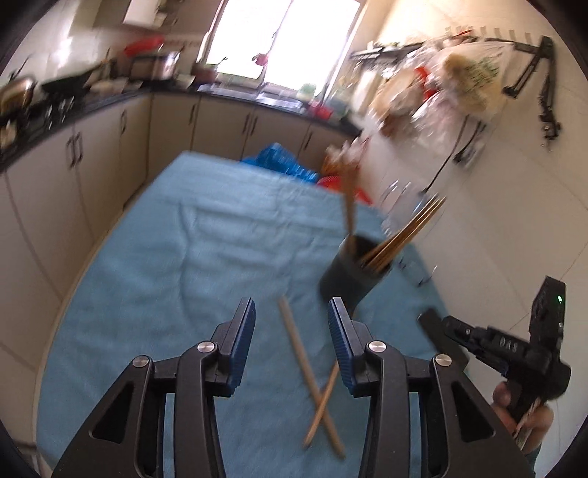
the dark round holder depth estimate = 29.5 cm
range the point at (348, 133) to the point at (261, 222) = 124.4 cm
